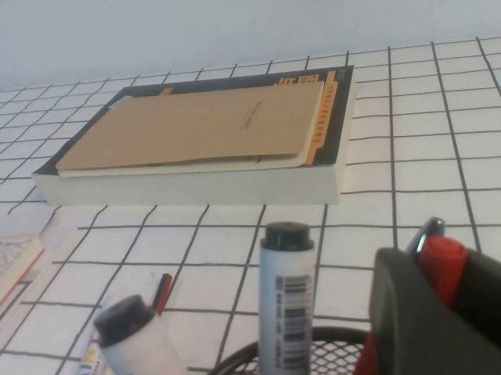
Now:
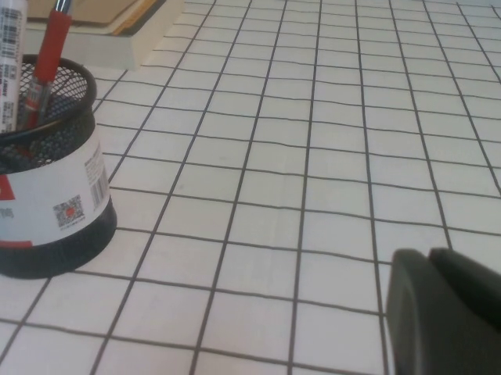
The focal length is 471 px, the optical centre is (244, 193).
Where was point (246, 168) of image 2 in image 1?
out of view
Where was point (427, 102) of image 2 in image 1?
out of view
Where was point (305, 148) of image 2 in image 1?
out of view
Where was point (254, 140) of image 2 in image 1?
out of view
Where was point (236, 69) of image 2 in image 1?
[485, 178]
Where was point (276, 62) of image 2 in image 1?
out of view
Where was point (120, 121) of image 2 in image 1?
[360, 307]
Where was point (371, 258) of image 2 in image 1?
out of view
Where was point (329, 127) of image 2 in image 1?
out of view
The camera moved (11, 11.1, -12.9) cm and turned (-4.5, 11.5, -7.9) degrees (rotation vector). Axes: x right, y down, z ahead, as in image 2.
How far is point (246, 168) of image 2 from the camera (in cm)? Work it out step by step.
Same point in image 1: out of view, so can't triangulate
Depth: about 36.3 cm
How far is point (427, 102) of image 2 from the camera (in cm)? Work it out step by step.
Same point in image 1: out of view, so can't triangulate
Depth: about 45.0 cm
